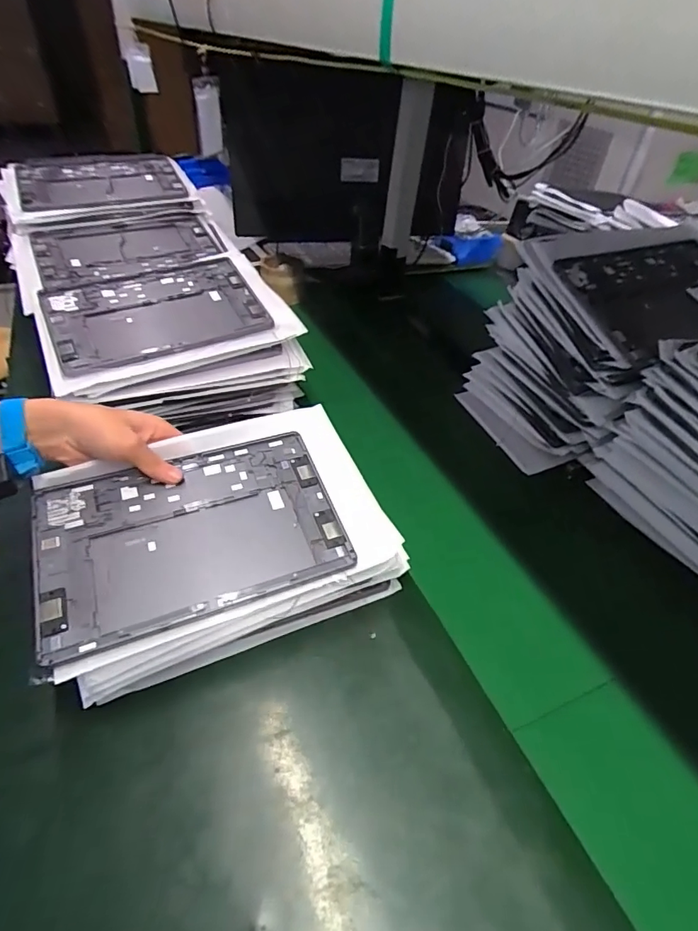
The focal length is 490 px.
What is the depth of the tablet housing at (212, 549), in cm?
43.9
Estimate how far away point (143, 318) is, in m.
0.632
